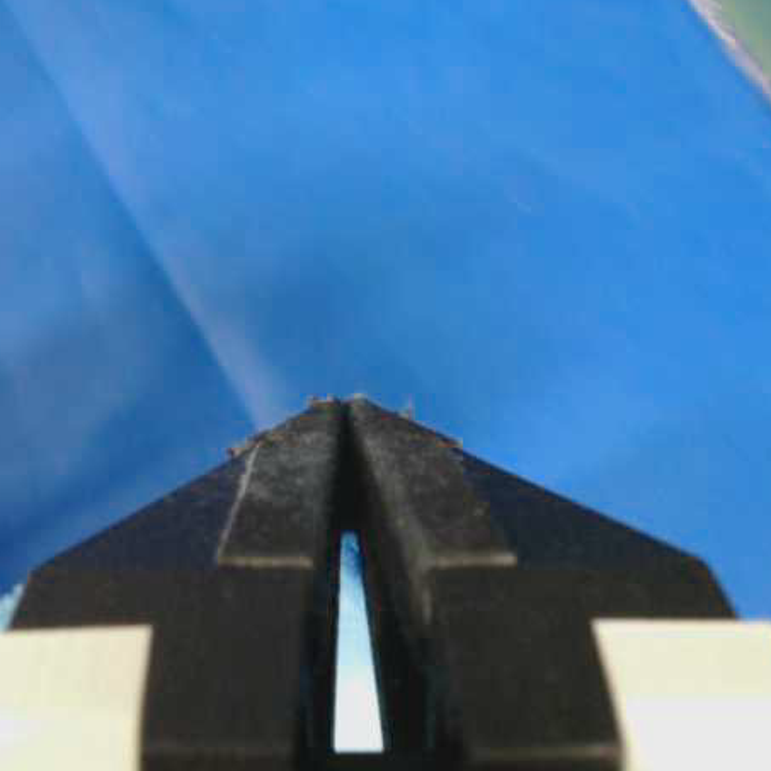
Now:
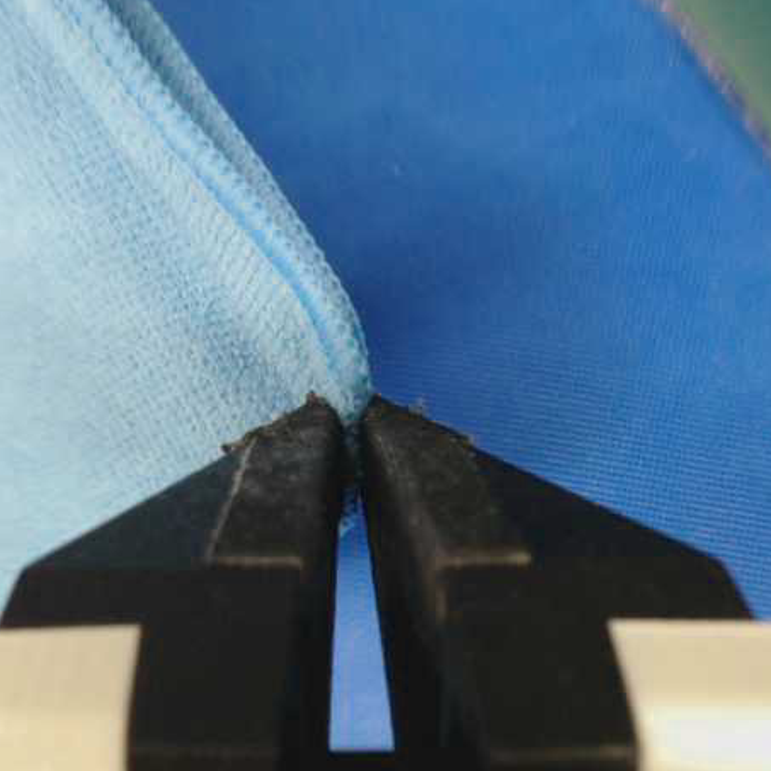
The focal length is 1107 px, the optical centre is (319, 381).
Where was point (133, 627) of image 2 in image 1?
on the gripper
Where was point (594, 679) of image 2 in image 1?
on the gripper
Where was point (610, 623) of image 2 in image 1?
on the gripper
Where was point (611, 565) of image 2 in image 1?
on the gripper
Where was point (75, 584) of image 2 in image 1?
on the gripper
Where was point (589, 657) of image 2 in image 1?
on the gripper
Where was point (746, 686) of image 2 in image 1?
on the gripper
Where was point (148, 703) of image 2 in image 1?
on the gripper
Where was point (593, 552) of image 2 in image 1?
on the gripper
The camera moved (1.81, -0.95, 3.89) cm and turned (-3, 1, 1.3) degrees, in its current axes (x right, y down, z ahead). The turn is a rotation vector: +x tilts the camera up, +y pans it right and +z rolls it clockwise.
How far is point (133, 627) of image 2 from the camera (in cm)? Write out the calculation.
In image 1: it moves with the camera, so can't triangulate
Estimated depth ≈ 7.9 cm
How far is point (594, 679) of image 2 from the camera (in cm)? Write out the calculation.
In image 1: it moves with the camera, so can't triangulate
Estimated depth ≈ 7.7 cm
